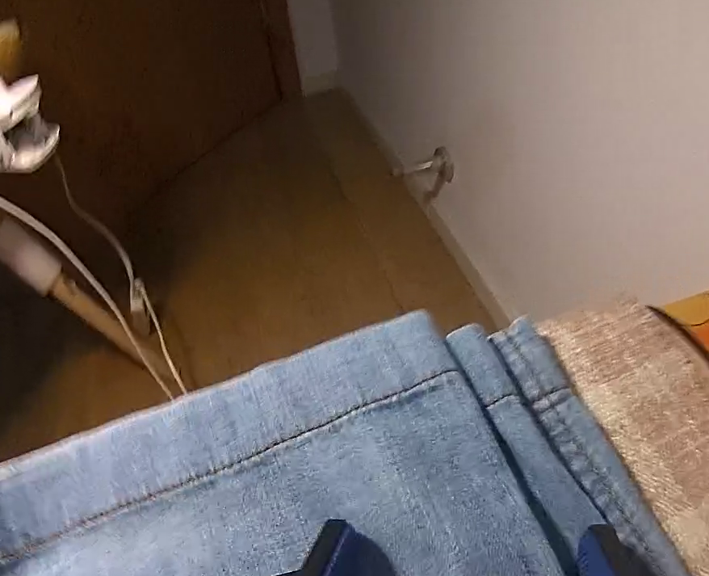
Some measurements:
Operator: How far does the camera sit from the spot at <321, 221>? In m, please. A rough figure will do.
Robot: Approximately 0.87m
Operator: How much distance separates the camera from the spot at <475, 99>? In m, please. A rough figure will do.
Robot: Approximately 0.52m
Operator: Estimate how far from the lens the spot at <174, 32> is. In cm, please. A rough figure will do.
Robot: Approximately 103cm
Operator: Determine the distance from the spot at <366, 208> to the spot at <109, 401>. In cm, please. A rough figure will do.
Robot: Approximately 52cm
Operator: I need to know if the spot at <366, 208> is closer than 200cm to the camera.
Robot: Yes
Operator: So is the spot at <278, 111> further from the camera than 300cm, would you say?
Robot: No
